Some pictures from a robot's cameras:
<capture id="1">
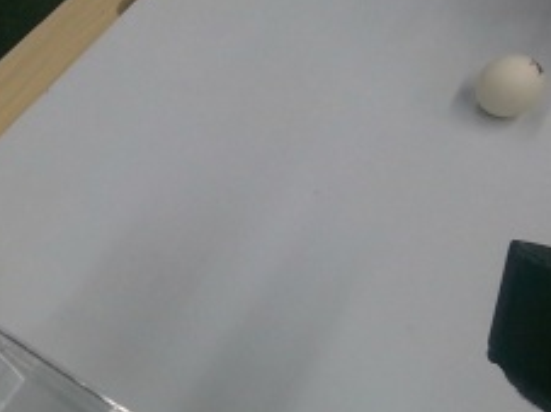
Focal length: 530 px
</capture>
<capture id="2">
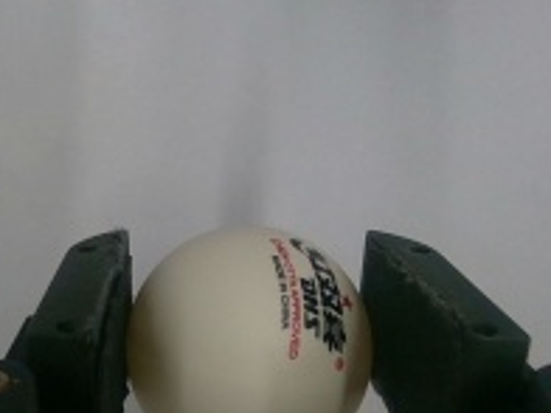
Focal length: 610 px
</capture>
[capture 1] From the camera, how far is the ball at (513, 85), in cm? 36.6
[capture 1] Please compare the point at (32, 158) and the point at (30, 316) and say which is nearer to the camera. point at (30, 316)
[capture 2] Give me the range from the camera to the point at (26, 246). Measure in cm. 15.8
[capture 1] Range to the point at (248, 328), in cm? 31.3
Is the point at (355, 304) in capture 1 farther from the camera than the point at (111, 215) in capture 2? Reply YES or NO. YES
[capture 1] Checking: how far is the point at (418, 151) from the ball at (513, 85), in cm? 6.8
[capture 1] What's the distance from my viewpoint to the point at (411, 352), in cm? 30.5
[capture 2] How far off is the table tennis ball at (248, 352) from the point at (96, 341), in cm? 1.8
